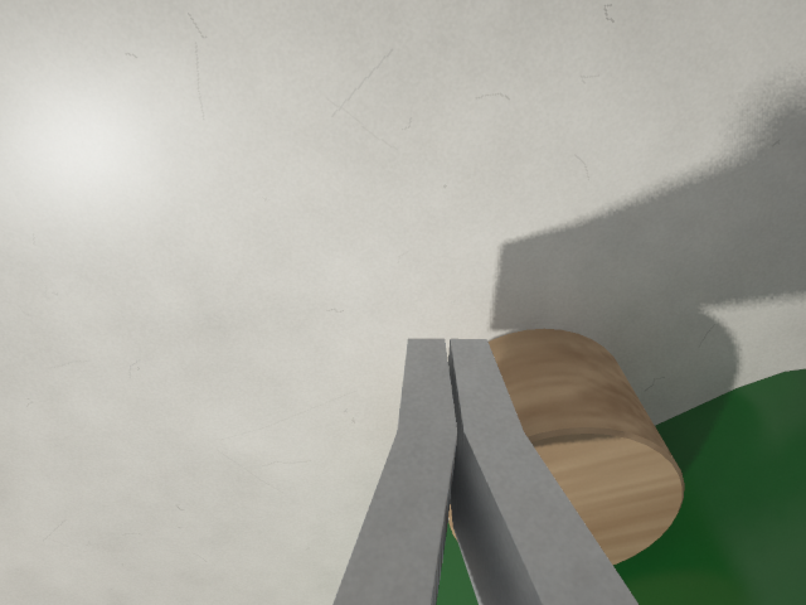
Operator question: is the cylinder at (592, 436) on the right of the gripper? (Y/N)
Y
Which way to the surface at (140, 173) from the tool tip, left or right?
left
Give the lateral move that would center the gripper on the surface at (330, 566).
3.4 cm to the left
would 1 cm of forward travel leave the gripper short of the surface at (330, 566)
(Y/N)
Y
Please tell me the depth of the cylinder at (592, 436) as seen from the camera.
around 9.8 cm
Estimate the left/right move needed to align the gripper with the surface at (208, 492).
7.0 cm to the left
